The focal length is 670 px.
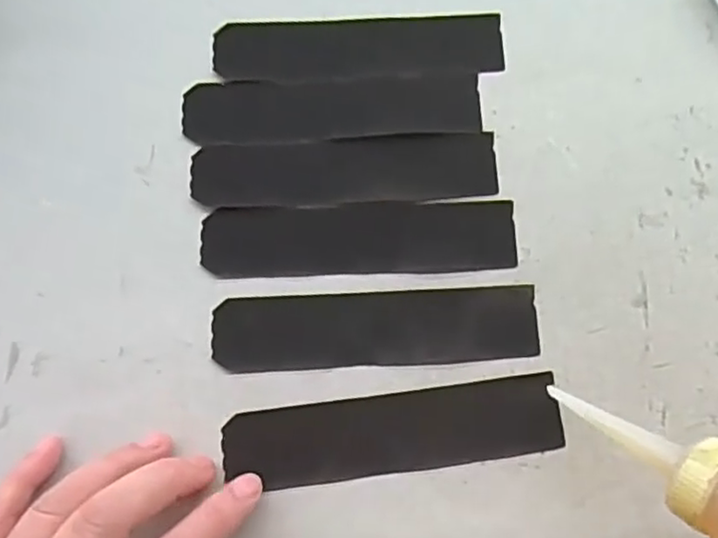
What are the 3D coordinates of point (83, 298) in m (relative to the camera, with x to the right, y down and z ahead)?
(-0.121, 0.013, 0.296)

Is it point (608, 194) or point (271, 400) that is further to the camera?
point (608, 194)

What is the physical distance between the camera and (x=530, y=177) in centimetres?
31.6

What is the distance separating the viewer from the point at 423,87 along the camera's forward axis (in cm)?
32.6

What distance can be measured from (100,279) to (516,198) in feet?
0.629

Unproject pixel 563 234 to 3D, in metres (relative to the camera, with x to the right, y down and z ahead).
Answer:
(0.094, -0.016, 0.309)

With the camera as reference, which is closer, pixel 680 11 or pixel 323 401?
pixel 323 401

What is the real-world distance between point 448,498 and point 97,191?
0.676 feet

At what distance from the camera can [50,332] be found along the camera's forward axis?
29.2 centimetres

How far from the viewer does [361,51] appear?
33.0 centimetres

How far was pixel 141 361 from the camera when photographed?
0.289m

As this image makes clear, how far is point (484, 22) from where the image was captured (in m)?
0.337

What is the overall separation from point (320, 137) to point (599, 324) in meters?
0.153

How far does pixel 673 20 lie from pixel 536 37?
7.2 centimetres

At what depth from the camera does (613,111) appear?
32.8cm

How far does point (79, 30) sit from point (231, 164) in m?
0.107

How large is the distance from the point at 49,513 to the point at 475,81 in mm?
261

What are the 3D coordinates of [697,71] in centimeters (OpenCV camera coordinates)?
(16.8, -9.8, 33.3)

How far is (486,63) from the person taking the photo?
1.087 ft

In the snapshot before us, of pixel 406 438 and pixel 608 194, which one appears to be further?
pixel 608 194

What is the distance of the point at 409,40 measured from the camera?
13.10 inches
